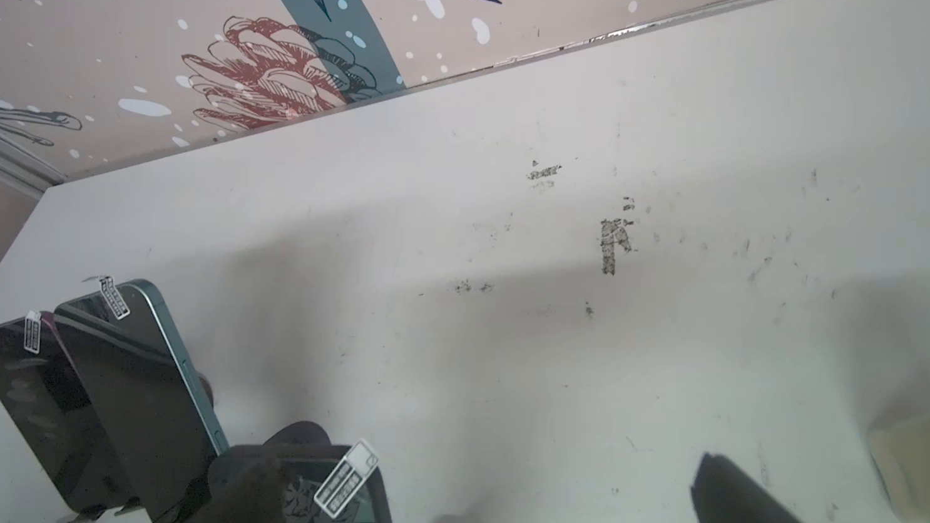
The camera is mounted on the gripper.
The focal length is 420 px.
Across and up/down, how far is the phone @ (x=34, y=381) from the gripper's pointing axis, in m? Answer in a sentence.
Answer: The gripper should go 0.318 m to the left and 0.125 m down.
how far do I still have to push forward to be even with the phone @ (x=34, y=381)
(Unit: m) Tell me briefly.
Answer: About 0.154 m.
